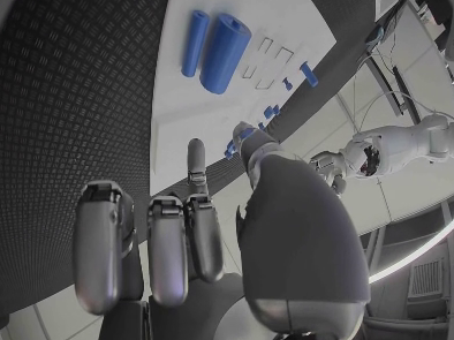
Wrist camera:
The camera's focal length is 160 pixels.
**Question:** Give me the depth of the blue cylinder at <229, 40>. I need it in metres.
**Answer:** 0.107 meters

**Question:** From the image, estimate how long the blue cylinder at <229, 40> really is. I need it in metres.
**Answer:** 0.062 meters

